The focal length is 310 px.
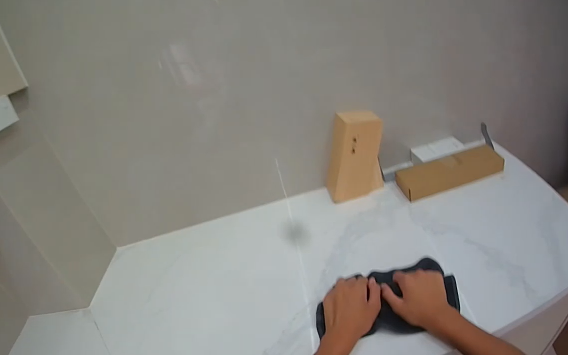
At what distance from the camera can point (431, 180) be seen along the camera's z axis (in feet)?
2.459

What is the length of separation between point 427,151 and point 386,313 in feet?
1.791

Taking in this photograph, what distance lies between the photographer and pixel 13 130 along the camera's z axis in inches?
22.60

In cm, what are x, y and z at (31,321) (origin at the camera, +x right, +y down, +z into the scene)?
(-80.4, 46.1, 66.6)

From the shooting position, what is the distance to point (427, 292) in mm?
465

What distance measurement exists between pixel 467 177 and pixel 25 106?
49.37 inches

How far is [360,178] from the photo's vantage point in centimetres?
80.7

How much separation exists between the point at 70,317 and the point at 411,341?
2.892ft

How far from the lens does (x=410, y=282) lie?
48.9cm

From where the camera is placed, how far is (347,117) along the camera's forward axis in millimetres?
757

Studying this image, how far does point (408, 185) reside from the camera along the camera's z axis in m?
0.757

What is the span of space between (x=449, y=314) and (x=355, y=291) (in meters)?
0.176

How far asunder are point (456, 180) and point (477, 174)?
0.231ft

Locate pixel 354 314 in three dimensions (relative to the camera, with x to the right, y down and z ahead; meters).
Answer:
(0.126, 0.218, 0.468)

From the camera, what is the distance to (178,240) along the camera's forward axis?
91.9cm

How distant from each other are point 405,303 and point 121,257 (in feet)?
2.859

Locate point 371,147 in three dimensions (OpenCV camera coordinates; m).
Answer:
(0.231, -0.081, 0.779)

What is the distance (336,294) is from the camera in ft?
1.662
